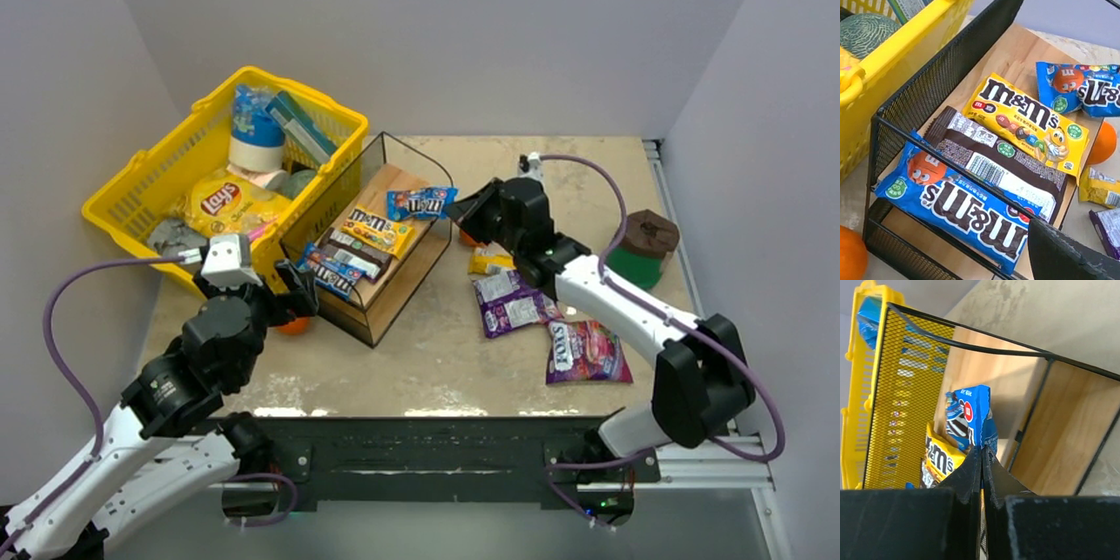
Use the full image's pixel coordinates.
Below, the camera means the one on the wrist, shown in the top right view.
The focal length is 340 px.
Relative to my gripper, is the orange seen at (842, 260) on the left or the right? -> The side of the gripper that the orange seen at (842, 260) is on is the left.
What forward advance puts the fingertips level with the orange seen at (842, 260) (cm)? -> Counting only the direction the gripper points, the orange seen at (842, 260) is ahead of the jaw tips by 8 cm.
